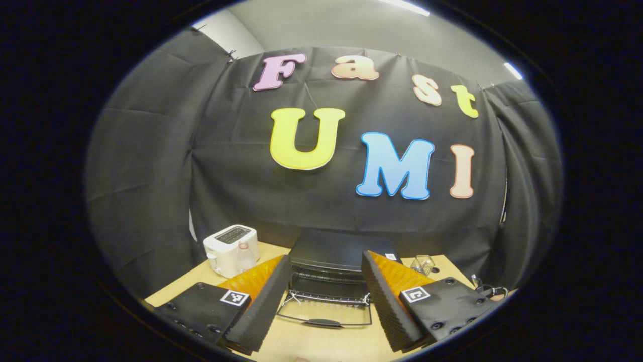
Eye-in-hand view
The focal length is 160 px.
Q: Under 21 inches from the camera, the electric oven at (335, 266)? (yes/no)
A: Yes
Q: So is pixel (207, 116) further from the camera than 10 inches, would you say? (yes/no)
A: Yes
Q: I want to know how far pixel (237, 250) is from the camera. Measure in inches. Round it. Number only.
A: 18
Q: Which is nearest the camera out of pixel (383, 143) and pixel (224, 235)?
A: pixel (224, 235)
